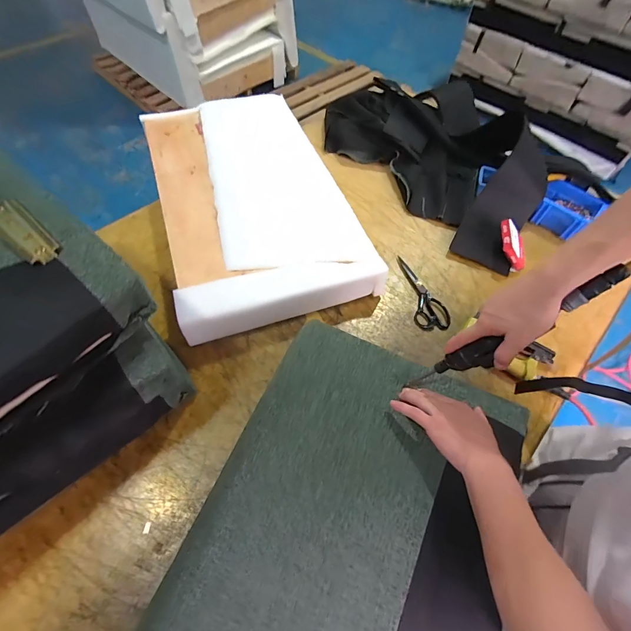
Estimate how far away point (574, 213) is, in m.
0.93
